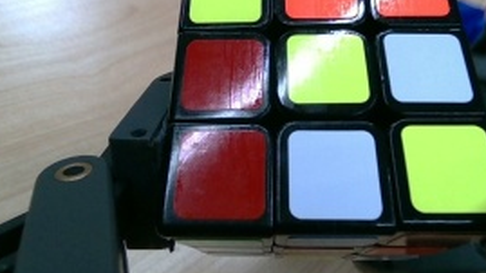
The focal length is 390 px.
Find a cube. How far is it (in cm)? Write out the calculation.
Location: (331, 91)
Edge pixels: (170, 106), (485, 106)
Size in the image = 485 - 170 = 315 px
Physical size ≈ 6.0 cm
Depth = focal length * physical size / size in the image = 390 * 6.0 / 315 = 7.4 cm
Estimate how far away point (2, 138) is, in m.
0.182
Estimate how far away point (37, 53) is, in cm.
22.1
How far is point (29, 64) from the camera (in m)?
0.215
